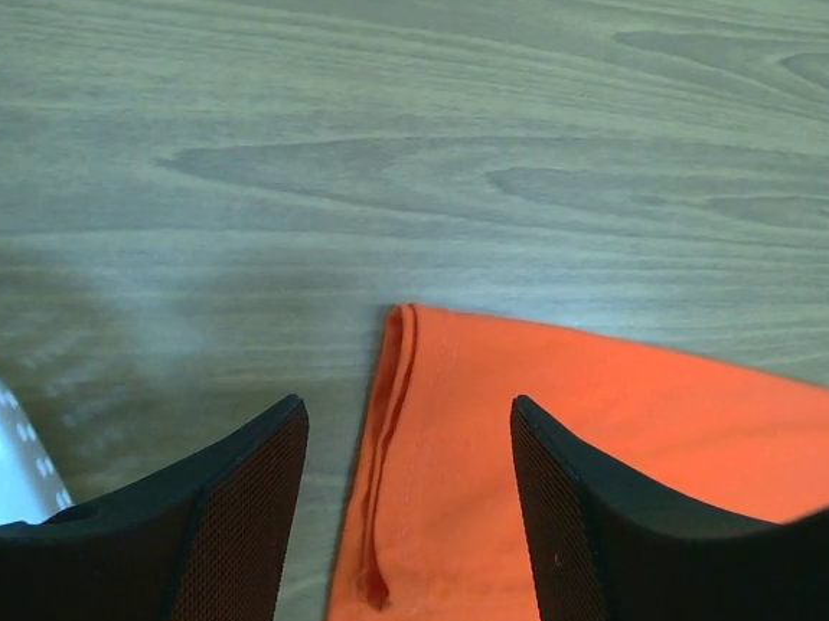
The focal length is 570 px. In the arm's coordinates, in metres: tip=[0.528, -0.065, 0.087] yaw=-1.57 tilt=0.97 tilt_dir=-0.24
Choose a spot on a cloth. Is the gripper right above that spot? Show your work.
Cloth: pixel (433, 590)
Spot straight below the gripper: (354, 388)
Gap right in the image ≈ 0.032 m
Gap up in the image ≈ -0.082 m
Image right, in the arm's axes = (cos(yaw), sin(yaw)) = (cos(-1.57), sin(-1.57)) = (0.001, -1.000)
Image up, in the arm's axes = (-sin(yaw), cos(yaw)) = (1.000, 0.001)
Move = gap right × image right + gap up × image up = 0.032 × (0.001, -1.000) + (-0.082) × (1.000, 0.001) = (-0.082, -0.032) m
Target = tip + move = (0.528, -0.065) + (-0.082, -0.032) = (0.446, -0.097) m
Distance to move = √((-0.082)² + (-0.032)²) = 0.088 m
Lined up (within 0.02 m)? 0.088 ≥ 0.02, so no
